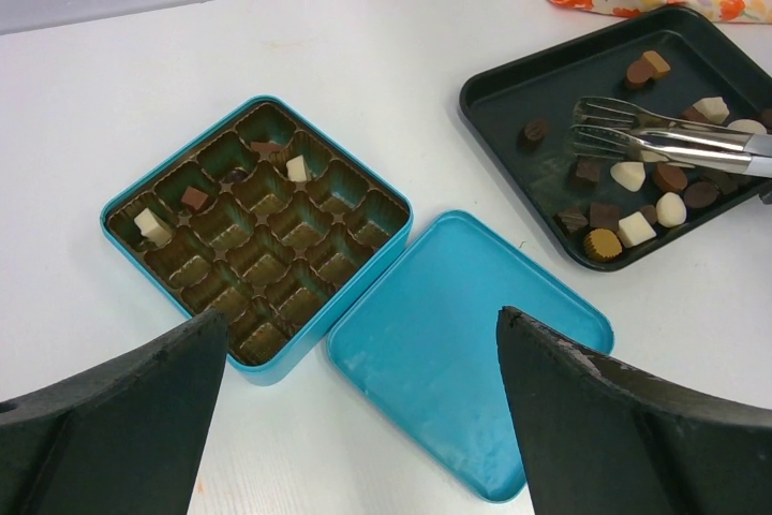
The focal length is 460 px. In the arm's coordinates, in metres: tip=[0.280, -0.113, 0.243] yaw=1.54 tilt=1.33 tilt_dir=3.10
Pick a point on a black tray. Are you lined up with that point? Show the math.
Black tray: pixel (531, 90)
Where the gripper would land, going straight down: (349, 414)
Gap right in the image ≈ 0.195 m
Gap up in the image ≈ 0.338 m
Image right, in the arm's axes = (cos(yaw), sin(yaw)) = (cos(1.54), sin(1.54)) = (0.031, 1.000)
Image up, in the arm's axes = (-sin(yaw), cos(yaw)) = (-1.000, 0.031)
Move = gap right × image right + gap up × image up = 0.195 × (0.031, 1.000) + 0.338 × (-1.000, 0.031) = (-0.332, 0.205) m
Target = tip + move = (0.280, -0.113) + (-0.332, 0.205) = (-0.052, 0.092) m
Length of the move = √((-0.332)² + 0.205²) = 0.390 m
Lined up (within 0.02 m)? 0.390 ≥ 0.02, so no
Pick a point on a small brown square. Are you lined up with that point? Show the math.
Small brown square: pixel (193, 199)
Where the gripper would land, going straight down: (349, 414)
Gap right in the image ≈ -0.130 m
Gap up in the image ≈ 0.162 m
Image right, in the arm's axes = (cos(yaw), sin(yaw)) = (cos(1.54), sin(1.54)) = (0.031, 1.000)
Image up, in the arm's axes = (-sin(yaw), cos(yaw)) = (-1.000, 0.031)
Move = gap right × image right + gap up × image up = -0.130 × (0.031, 1.000) + 0.162 × (-1.000, 0.031) = (-0.166, -0.125) m
Target = tip + move = (0.280, -0.113) + (-0.166, -0.125) = (0.114, -0.238) m
Length of the move = √((-0.166)² + (-0.125)²) = 0.208 m
Lined up (within 0.02 m)? 0.208 ≥ 0.02, so no
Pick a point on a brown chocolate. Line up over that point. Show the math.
Brown chocolate: pixel (670, 177)
Where the gripper would land, going straight down: (349, 414)
Gap right in the image ≈ 0.310 m
Gap up in the image ≈ 0.218 m
Image right, in the arm's axes = (cos(yaw), sin(yaw)) = (cos(1.54), sin(1.54)) = (0.031, 1.000)
Image up, in the arm's axes = (-sin(yaw), cos(yaw)) = (-1.000, 0.031)
Move = gap right × image right + gap up × image up = 0.310 × (0.031, 1.000) + 0.218 × (-1.000, 0.031) = (-0.208, 0.317) m
Target = tip + move = (0.280, -0.113) + (-0.208, 0.317) = (0.072, 0.204) m
Length of the move = √((-0.208)² + 0.317²) = 0.379 m
Lined up before moving (within 0.02 m)? 0.379 ≥ 0.02, so no
